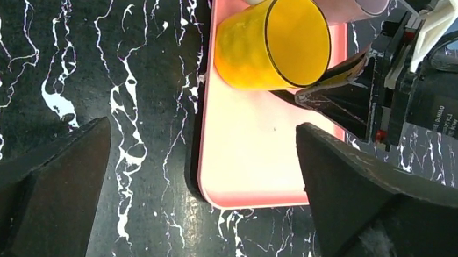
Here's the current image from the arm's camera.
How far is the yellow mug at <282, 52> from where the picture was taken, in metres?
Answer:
Approximately 0.355 metres
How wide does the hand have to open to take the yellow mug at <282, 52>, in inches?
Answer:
Approximately 3.1 inches
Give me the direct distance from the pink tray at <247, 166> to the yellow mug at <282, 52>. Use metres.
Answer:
Approximately 0.127 metres
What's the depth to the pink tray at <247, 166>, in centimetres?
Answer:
Approximately 36.9 centimetres
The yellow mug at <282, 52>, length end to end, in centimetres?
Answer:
Approximately 11.0 centimetres
